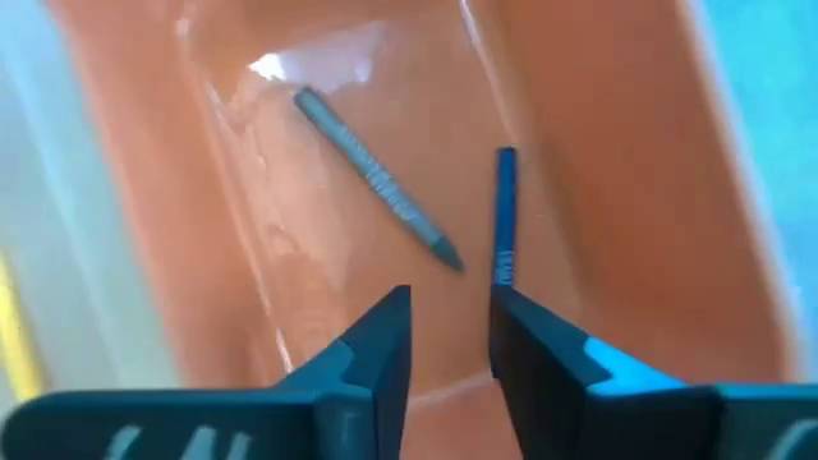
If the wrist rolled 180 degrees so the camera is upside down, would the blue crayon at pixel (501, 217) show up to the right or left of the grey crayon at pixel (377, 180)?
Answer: left
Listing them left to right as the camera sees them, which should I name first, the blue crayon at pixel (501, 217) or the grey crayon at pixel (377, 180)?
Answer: the grey crayon
